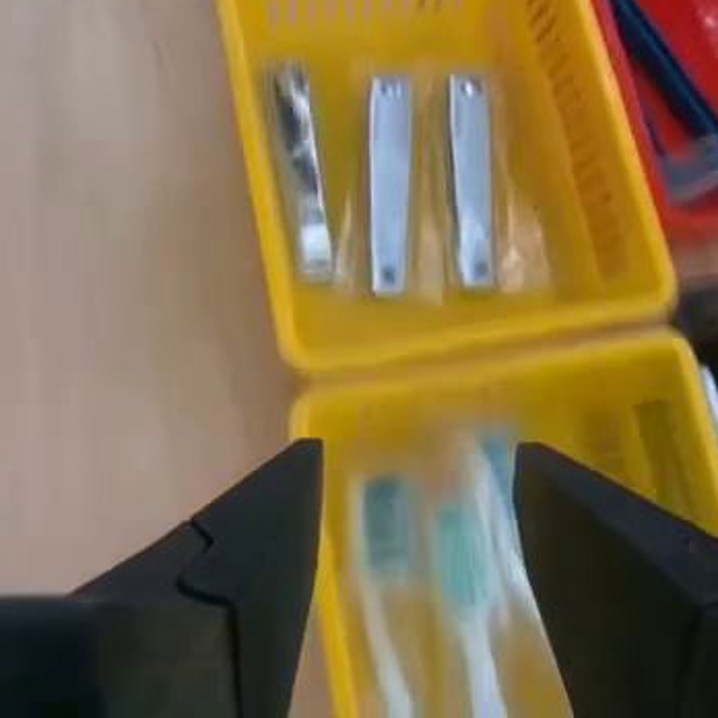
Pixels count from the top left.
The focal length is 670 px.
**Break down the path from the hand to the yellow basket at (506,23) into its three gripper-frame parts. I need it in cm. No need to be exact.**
4 right; 8 up; 18 forward

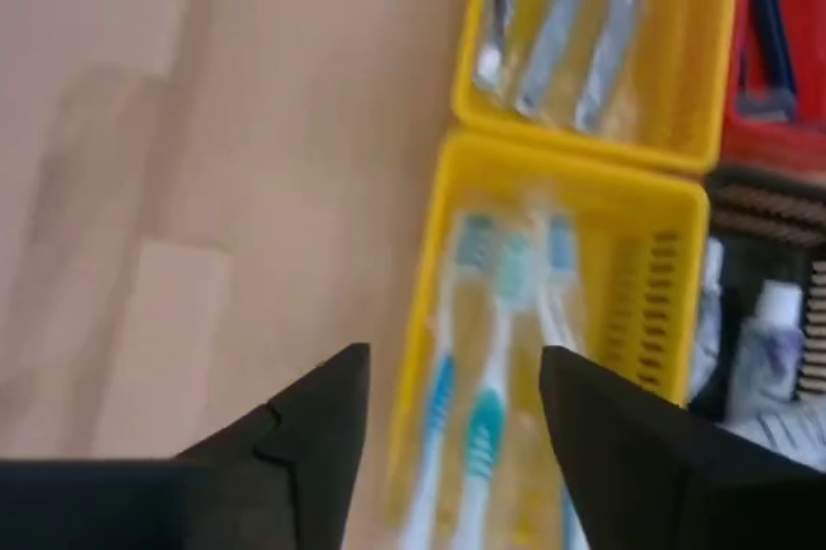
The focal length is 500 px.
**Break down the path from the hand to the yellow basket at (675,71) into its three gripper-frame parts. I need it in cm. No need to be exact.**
11 right; 7 up; 16 forward

